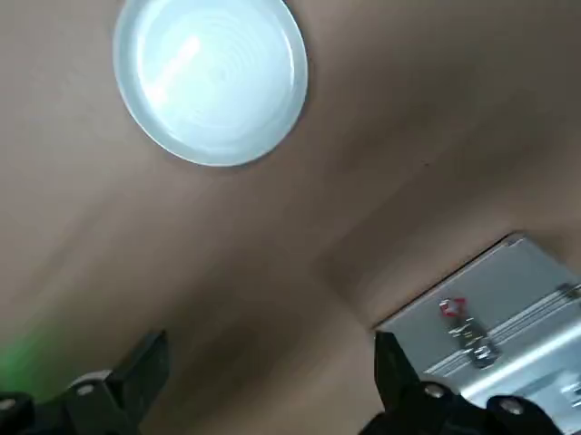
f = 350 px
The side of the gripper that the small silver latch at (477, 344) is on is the right.
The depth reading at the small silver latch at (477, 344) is 38.7cm.
